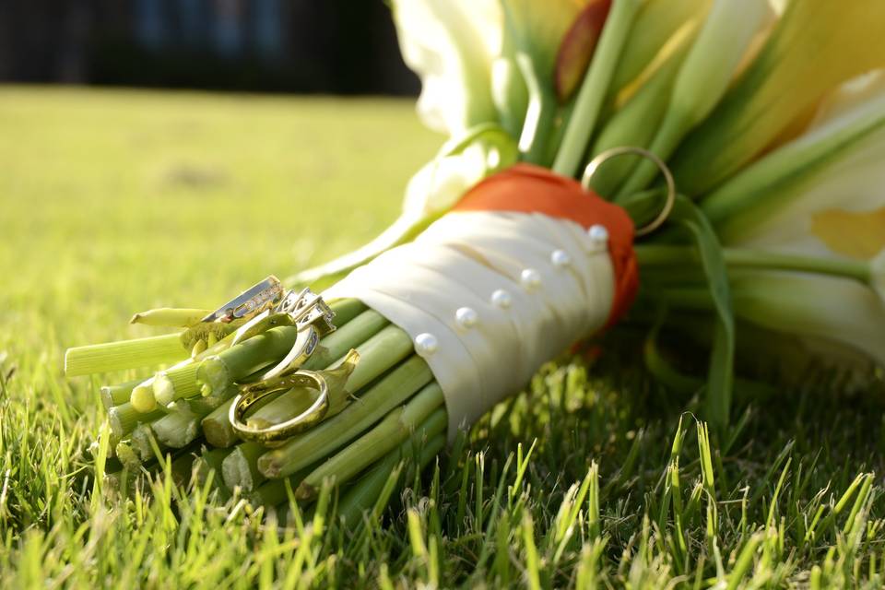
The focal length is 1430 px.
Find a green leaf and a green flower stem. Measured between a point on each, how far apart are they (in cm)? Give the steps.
Green leaf: pixel (720, 307), depth ≈ 34.9 cm
Green flower stem: pixel (757, 260), depth ≈ 37.3 cm
Difference across the image ≈ 1.9 cm
Depth difference = 37.3 - 34.9 = 2.4 cm
Total distance = √(difference across the image² + depth difference²) = √(1.9² + 2.4²) = 3.1 cm
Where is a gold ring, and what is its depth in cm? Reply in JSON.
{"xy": [289, 424], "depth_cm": 28.4}
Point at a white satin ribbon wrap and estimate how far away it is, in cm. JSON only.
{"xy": [473, 283], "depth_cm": 33.3}
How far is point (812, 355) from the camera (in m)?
0.403
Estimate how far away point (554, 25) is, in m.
0.391
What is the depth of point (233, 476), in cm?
29.1
